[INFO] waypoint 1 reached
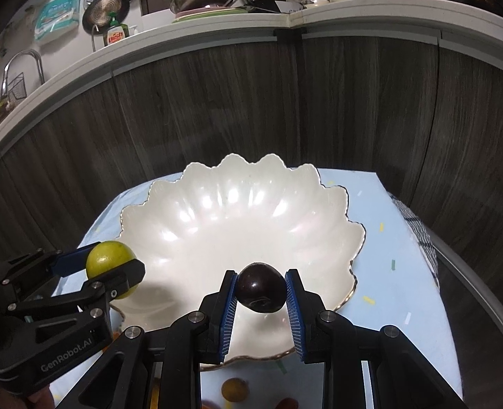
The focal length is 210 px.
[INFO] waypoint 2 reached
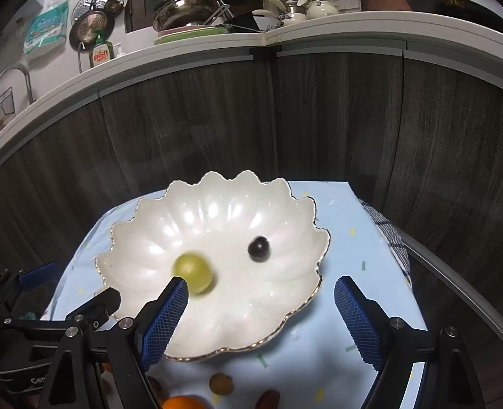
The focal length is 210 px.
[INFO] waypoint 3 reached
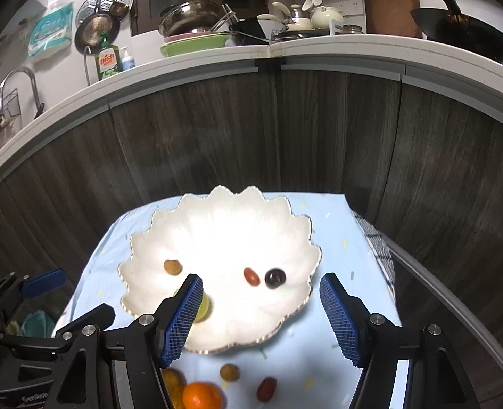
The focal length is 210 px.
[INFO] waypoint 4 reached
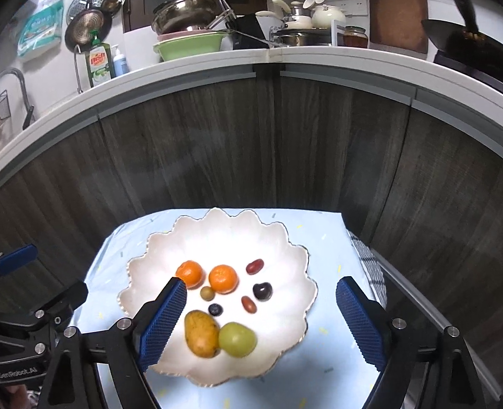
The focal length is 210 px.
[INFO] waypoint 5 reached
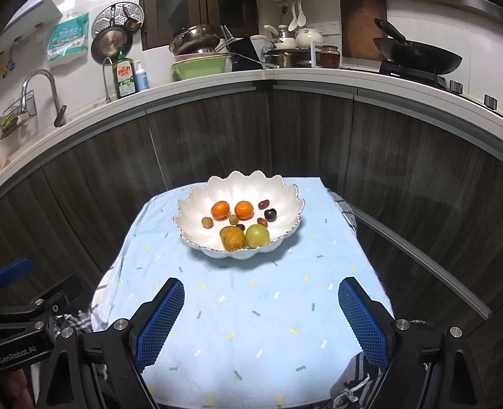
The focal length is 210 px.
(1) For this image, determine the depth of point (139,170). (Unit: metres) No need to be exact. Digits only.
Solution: 0.63
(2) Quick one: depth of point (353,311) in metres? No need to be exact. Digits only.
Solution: 0.08
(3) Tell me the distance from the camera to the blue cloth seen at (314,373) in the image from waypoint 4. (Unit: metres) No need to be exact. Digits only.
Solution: 0.21
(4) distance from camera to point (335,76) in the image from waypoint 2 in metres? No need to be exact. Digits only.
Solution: 0.34
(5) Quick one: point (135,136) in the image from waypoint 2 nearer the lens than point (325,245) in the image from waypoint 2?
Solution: No.
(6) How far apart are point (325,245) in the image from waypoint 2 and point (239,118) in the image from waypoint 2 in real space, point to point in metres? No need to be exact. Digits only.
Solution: 0.46
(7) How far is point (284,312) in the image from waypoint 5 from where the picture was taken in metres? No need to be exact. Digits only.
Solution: 0.31
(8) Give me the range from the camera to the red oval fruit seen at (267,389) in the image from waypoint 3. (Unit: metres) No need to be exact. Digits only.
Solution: 0.16
